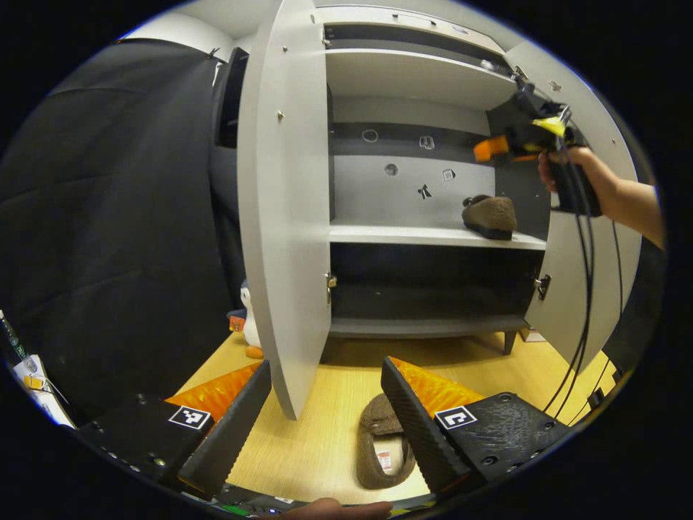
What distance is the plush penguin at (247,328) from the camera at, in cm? Looks like 46.3 centimeters.
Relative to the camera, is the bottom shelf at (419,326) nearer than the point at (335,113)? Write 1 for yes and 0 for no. 1
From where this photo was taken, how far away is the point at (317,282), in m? About 0.299 meters from the camera.
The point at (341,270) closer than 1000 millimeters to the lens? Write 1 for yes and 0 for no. 1
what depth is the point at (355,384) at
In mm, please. 379 millimeters from the camera.
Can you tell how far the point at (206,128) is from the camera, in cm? The camera is 67.9 centimeters from the point at (206,128).
